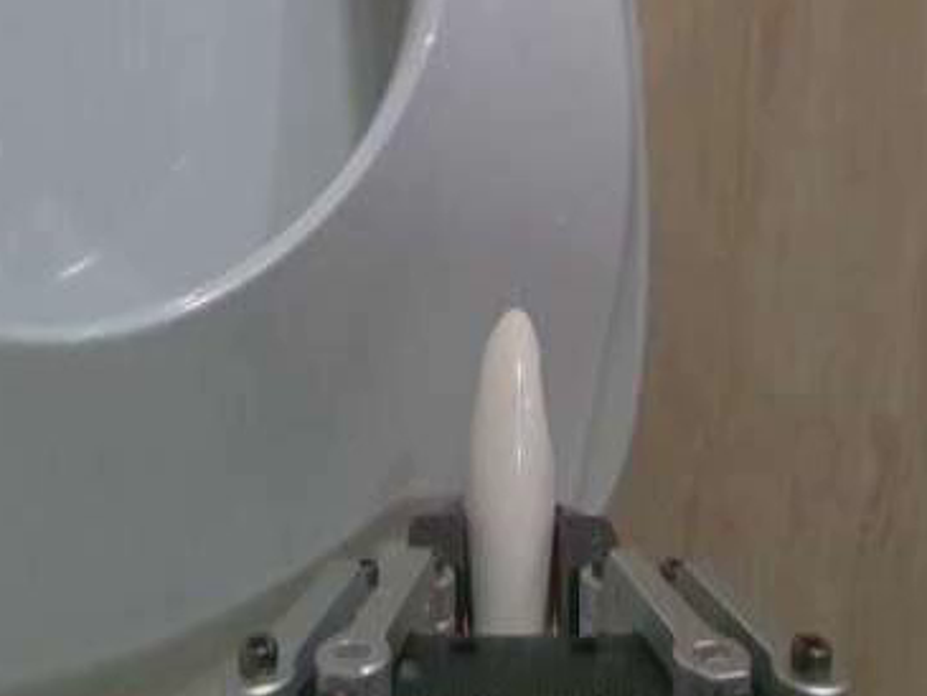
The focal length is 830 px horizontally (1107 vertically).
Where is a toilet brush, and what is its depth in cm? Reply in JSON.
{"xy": [509, 455], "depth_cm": 17.9}
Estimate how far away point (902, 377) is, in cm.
50.0
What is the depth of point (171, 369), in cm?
17.8
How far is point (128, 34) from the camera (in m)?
0.248
